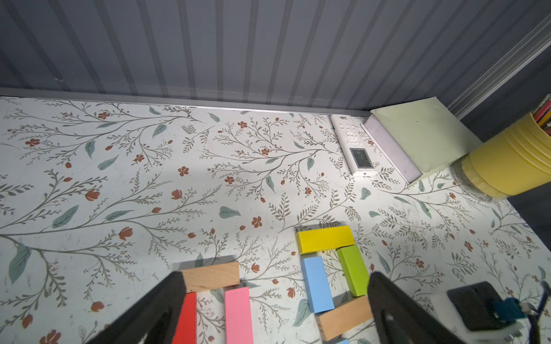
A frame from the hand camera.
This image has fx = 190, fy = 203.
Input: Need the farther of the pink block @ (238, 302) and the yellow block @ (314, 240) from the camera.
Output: The yellow block is further away.
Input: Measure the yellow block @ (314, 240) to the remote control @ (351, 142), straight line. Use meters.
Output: About 0.227 m apart.
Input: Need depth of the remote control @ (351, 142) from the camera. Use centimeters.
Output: Its depth is about 41.7 cm.
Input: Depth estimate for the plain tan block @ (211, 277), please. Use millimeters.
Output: Roughly 234 mm.
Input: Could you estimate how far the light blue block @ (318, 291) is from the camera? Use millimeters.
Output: It's about 252 mm away.
